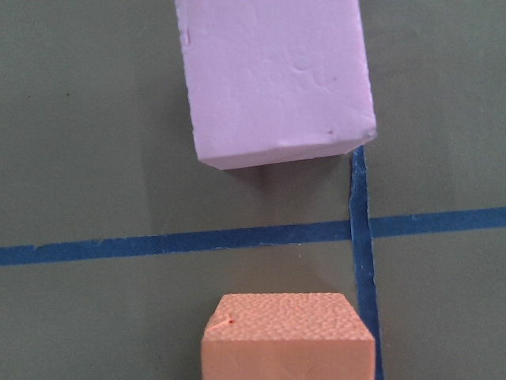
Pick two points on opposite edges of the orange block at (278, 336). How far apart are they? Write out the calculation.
True size ≈ 5.1 cm
Endpoints: (203, 336), (371, 336)
Apparent size = 371 − 203 = 168 px
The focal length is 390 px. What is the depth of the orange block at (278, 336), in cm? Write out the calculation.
Depth = focal length × true size ÷ apparent size = 390 × 5.1 ÷ 168 = 11.8 cm
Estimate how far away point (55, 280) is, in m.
0.176
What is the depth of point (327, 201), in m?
0.170
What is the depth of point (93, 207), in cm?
17.6
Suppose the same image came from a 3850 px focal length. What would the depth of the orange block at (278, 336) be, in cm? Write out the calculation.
Depth = focal length × true size ÷ apparent size = 3850 × 5.1 ÷ 168 = 116.9 cm
